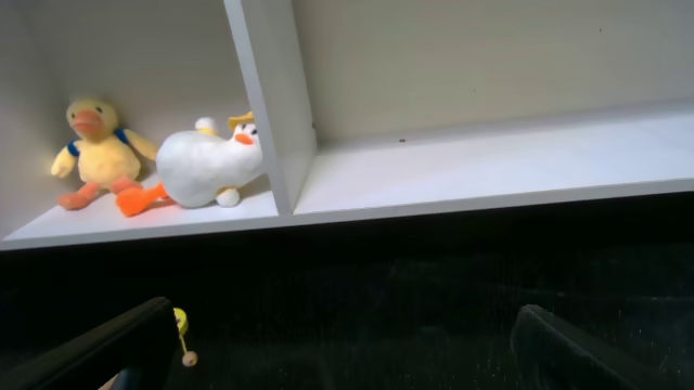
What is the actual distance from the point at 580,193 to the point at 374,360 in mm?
214

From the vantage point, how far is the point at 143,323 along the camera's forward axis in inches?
3.17

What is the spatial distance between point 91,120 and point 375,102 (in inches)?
13.12

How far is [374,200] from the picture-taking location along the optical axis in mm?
316

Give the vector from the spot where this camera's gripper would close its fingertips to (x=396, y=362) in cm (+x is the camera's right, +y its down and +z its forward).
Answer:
(3.9, 9.7, 17.5)

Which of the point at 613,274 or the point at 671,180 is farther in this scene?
the point at 613,274

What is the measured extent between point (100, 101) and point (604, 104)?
61.0 centimetres

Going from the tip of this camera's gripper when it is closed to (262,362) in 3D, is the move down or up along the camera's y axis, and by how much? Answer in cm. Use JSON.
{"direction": "down", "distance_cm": 10.6}

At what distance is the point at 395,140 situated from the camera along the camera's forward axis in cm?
44.5

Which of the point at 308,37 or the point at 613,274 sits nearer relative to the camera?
the point at 613,274

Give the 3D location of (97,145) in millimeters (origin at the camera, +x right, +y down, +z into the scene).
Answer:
(-292, -62, 416)

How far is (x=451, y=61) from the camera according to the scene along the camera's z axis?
1.359 ft

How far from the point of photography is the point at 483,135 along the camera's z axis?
1.363ft

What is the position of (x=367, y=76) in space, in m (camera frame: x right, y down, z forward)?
(0.027, -0.148, 0.429)

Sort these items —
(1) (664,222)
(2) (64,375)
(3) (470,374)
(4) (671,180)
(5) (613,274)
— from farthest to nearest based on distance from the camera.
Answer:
(1) (664,222)
(5) (613,274)
(4) (671,180)
(3) (470,374)
(2) (64,375)

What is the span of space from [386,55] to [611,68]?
0.259 metres

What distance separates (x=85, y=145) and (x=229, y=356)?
309mm

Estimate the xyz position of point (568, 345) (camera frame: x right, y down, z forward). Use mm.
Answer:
(48, 32, 76)

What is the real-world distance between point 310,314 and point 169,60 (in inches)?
13.46

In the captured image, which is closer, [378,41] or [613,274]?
[613,274]

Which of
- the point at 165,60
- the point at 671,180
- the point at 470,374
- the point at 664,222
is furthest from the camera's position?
the point at 165,60

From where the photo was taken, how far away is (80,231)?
13.91 inches

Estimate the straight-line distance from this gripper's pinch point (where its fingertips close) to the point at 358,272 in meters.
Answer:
0.278

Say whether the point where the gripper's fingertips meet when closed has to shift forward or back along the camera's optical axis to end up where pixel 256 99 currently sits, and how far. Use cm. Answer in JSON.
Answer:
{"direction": "forward", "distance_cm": 17.2}

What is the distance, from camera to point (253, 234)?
0.474 meters

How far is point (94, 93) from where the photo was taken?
448 millimetres

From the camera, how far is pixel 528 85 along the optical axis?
16.53 inches
